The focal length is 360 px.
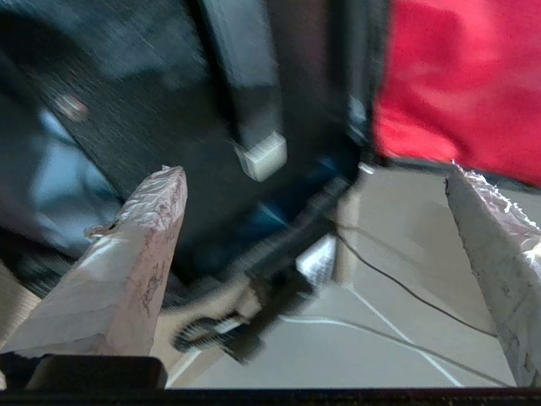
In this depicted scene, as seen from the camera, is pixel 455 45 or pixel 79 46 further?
pixel 455 45

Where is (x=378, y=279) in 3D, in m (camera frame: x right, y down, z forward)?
(0.191, 0.136, 0.630)

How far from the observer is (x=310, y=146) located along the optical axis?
253 millimetres

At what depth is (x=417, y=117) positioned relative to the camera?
0.257 meters

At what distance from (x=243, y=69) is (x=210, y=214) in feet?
0.312

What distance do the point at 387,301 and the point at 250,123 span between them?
0.550 m

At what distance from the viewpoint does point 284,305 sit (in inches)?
21.95

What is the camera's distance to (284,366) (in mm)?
673

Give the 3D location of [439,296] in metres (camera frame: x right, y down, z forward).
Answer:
(0.241, 0.134, 0.504)

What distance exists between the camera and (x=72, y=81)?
0.476 feet

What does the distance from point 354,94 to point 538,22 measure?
0.358 ft

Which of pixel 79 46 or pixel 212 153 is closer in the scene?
pixel 79 46

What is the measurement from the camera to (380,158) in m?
0.284

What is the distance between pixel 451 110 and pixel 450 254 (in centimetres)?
24.6

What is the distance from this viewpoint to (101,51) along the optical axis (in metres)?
0.144

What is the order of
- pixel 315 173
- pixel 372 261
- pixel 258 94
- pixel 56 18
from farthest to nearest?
pixel 372 261
pixel 315 173
pixel 258 94
pixel 56 18

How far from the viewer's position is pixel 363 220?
1.843 ft
